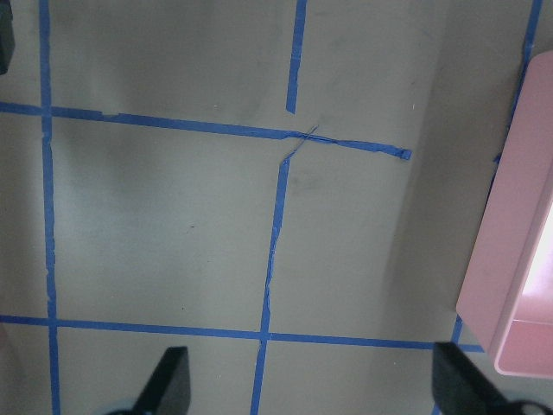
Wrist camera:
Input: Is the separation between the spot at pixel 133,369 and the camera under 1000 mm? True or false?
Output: true
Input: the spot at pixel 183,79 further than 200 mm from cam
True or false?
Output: true
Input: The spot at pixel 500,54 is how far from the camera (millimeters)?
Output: about 416 mm
